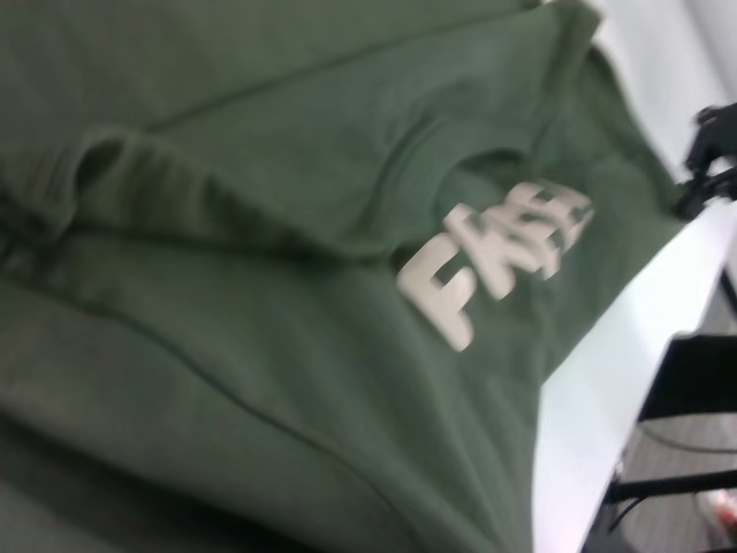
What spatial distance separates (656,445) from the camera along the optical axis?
169.0 centimetres

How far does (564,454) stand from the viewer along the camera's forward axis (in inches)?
14.27

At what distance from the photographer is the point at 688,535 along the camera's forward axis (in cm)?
170.9
